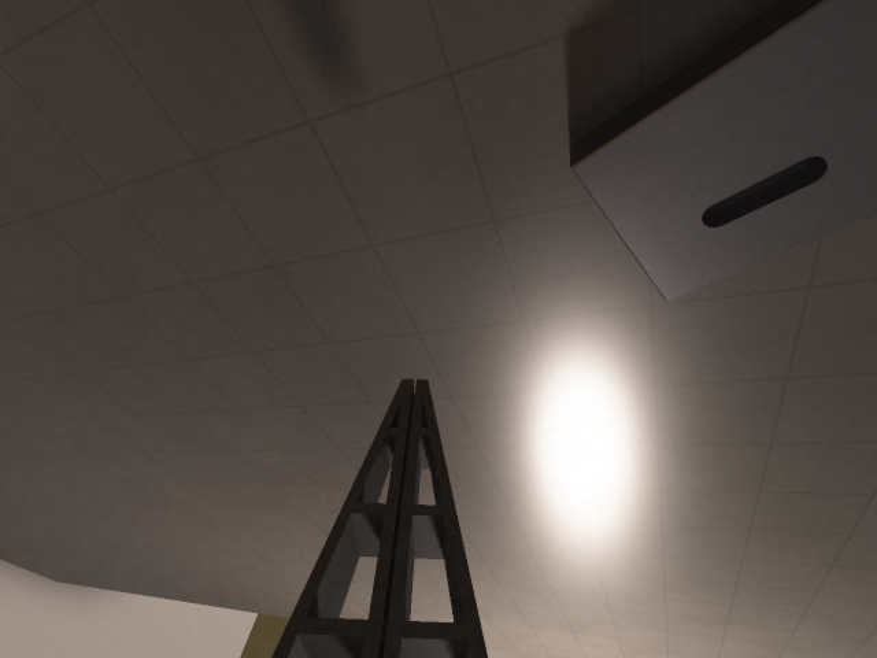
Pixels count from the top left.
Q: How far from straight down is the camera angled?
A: 47 deg
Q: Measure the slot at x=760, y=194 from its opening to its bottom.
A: 0.005 meters
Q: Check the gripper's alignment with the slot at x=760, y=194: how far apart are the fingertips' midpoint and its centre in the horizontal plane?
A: 0.103 meters
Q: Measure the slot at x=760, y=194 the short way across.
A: 0.007 meters
